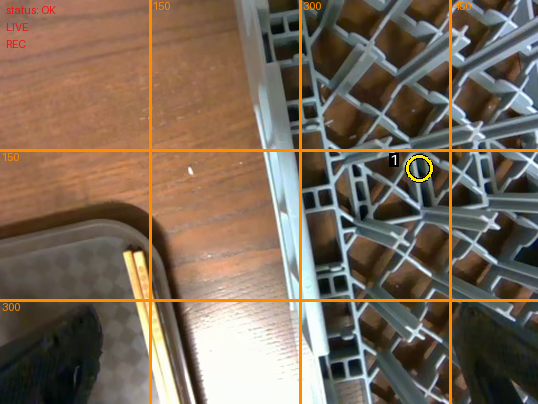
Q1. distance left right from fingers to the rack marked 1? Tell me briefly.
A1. 4.6 inches to the right.

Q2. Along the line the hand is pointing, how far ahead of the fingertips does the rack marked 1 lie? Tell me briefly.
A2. 7.7 inches or so.

